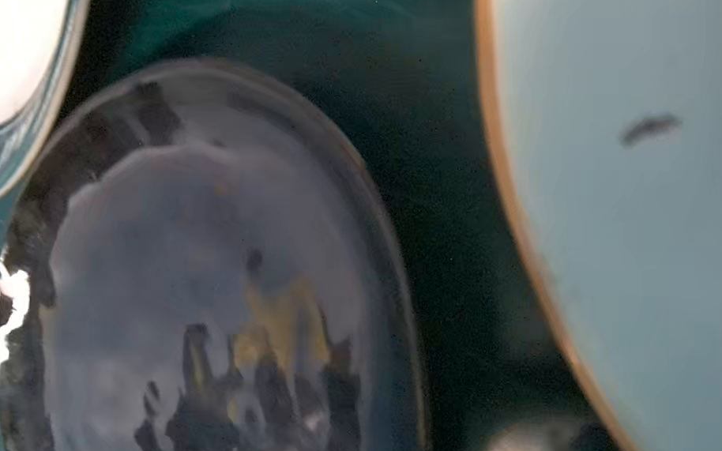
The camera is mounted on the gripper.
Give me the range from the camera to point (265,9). It's 13 cm away.
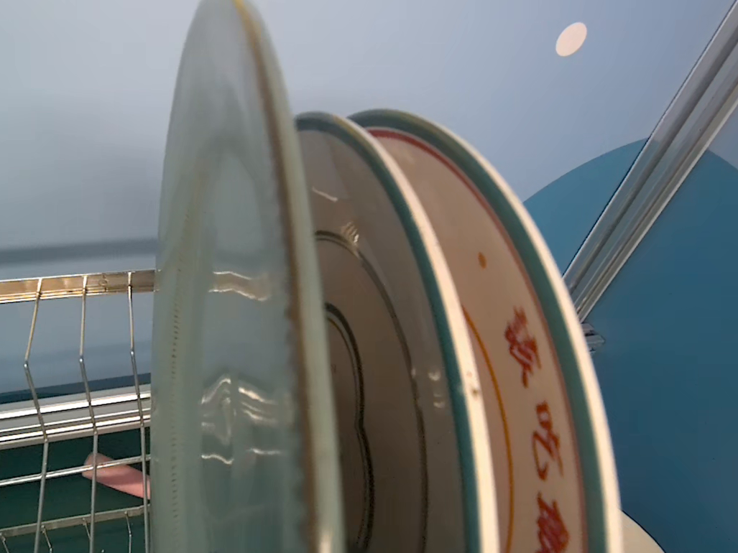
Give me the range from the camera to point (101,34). It's 29 cm away.
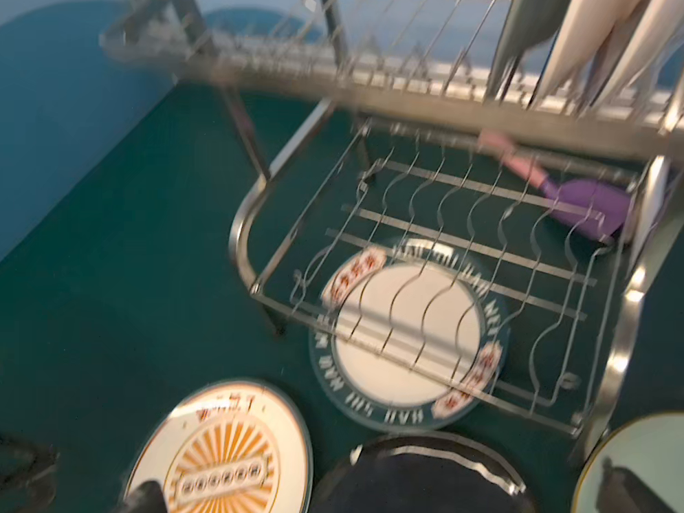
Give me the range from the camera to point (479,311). It's 47 cm away.
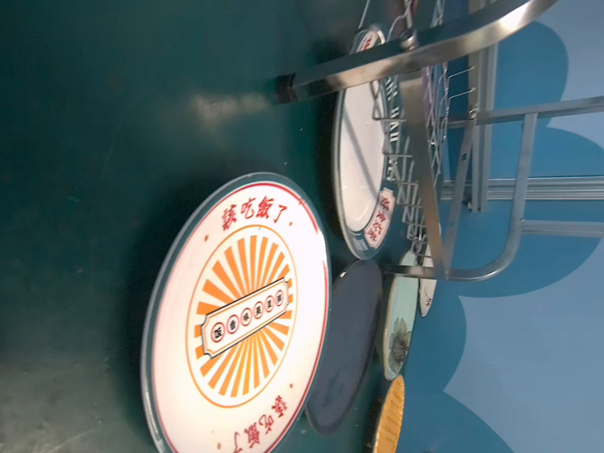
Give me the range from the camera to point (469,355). It's 79 cm away.
